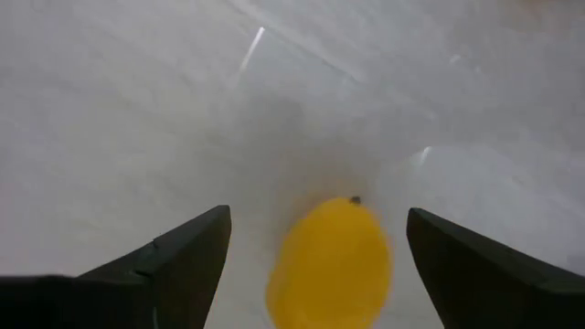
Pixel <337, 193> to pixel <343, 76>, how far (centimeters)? 6.0 centimeters
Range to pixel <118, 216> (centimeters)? 15.1 centimeters
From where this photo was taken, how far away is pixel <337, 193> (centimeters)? 15.7 centimeters
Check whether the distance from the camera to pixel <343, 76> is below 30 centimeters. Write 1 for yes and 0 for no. 1
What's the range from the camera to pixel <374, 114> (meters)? 0.152 meters
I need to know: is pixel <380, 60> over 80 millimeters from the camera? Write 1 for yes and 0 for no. 1
